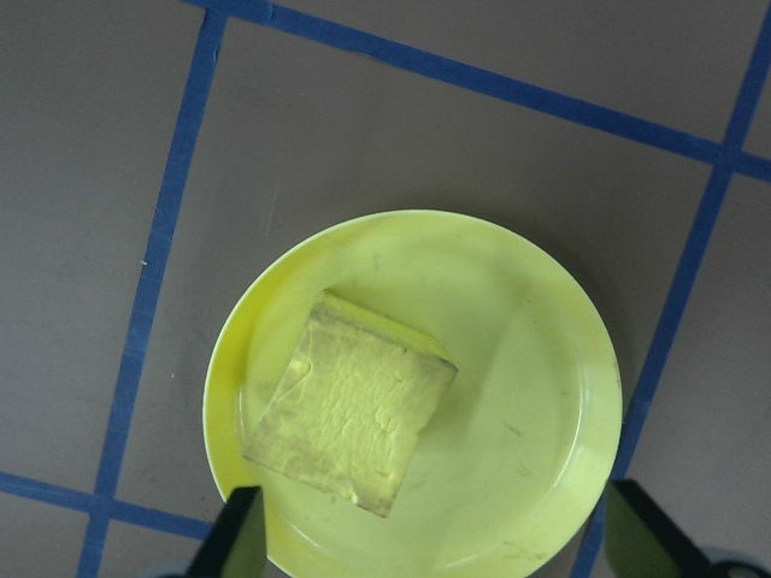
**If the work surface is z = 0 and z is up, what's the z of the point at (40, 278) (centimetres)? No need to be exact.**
about 0 cm

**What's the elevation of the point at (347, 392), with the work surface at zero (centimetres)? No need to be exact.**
about 5 cm

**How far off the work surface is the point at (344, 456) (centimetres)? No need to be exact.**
about 5 cm

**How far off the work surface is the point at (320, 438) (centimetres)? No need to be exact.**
about 5 cm

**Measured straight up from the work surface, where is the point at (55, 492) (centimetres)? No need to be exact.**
about 0 cm

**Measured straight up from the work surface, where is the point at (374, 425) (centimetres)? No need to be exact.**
about 5 cm

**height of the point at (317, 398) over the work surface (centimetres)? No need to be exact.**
about 5 cm

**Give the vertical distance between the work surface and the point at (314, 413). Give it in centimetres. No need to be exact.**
about 5 cm

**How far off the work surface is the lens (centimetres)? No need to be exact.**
about 25 cm

